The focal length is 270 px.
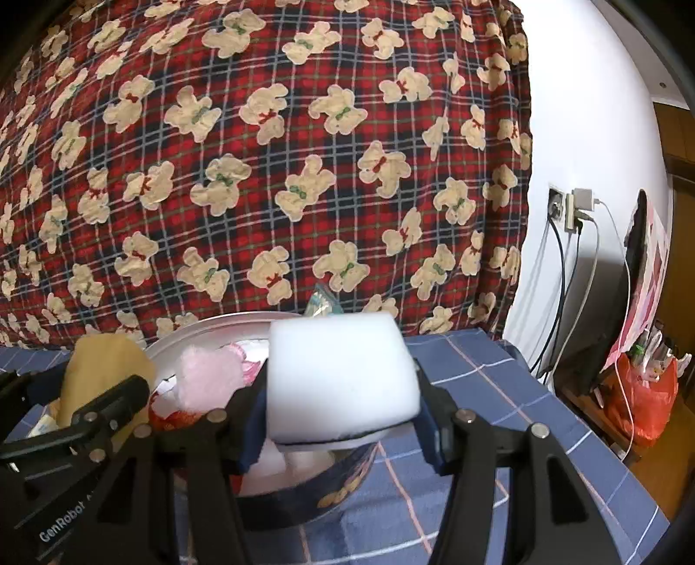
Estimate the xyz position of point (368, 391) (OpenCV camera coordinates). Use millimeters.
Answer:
(10, 33, 89)

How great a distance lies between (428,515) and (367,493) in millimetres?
56

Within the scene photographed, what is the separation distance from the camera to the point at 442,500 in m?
0.167

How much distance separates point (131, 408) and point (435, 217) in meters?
0.411

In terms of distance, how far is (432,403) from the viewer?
0.272 ft

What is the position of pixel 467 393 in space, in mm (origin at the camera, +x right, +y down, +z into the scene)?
(166, 124, 300)

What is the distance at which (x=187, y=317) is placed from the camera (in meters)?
0.334

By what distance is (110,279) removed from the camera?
0.879 feet

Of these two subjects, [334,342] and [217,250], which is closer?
[334,342]

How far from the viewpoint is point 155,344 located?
0.828 feet

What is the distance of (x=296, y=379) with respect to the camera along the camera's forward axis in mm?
93

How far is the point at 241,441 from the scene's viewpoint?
66 mm

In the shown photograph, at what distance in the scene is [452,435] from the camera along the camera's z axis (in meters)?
0.068

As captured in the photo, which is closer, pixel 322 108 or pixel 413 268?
pixel 322 108

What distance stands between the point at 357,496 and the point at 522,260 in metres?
0.515

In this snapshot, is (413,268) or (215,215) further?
(413,268)

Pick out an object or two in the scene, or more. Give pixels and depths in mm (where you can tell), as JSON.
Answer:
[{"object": "bowl", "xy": [339, 478]}, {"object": "white foam block", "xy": [339, 373], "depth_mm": 94}]
